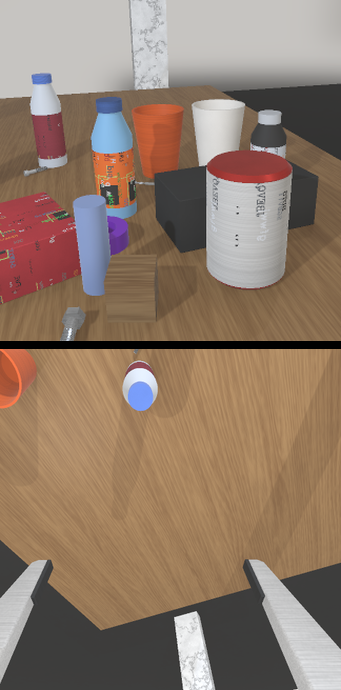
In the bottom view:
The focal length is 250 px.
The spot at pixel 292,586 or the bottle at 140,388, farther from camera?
The spot at pixel 292,586 sits farther back.
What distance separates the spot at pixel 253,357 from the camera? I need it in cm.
Estimated at 41.5 cm.
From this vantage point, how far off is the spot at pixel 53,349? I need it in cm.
Roughly 37.2 cm from the viewpoint.
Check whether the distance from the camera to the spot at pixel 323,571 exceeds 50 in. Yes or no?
yes
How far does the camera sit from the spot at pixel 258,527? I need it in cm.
Maybe 64.2 cm.
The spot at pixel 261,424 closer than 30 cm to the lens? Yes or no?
no
